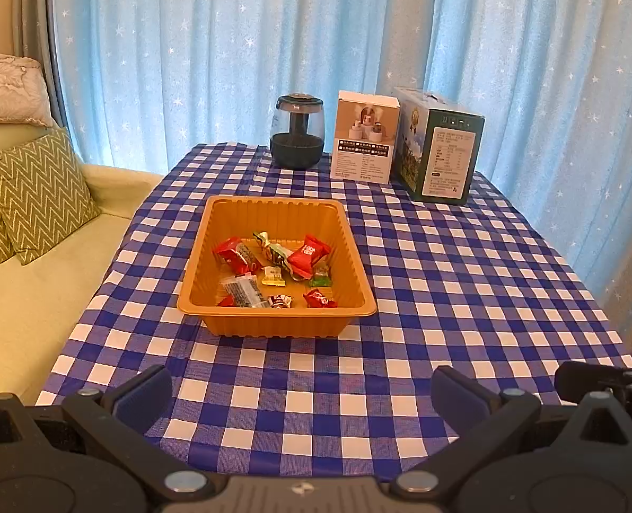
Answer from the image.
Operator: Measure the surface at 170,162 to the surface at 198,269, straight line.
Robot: 1016 millimetres
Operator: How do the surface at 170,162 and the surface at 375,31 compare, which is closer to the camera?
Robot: the surface at 375,31
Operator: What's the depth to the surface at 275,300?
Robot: 501 millimetres
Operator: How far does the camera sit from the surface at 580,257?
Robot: 1112 millimetres
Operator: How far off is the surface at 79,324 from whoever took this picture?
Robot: 436 millimetres
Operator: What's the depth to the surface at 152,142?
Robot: 1320 millimetres
